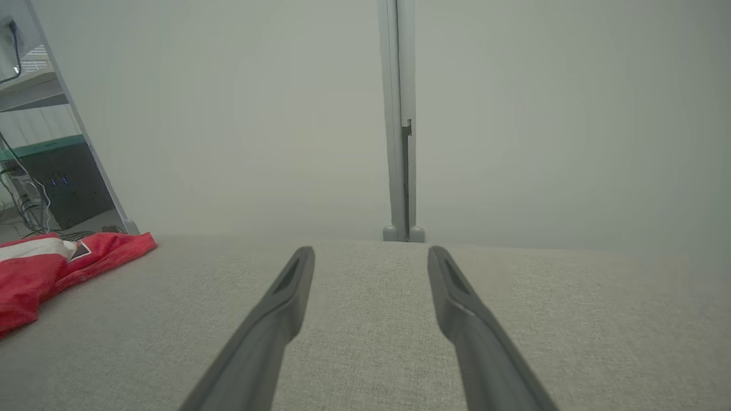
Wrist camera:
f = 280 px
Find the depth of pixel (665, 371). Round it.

8 inches.

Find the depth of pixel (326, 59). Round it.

24 inches.

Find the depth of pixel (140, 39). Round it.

28 inches.

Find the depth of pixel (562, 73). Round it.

20 inches.

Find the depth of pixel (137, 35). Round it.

28 inches.

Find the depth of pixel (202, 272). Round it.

15 inches.

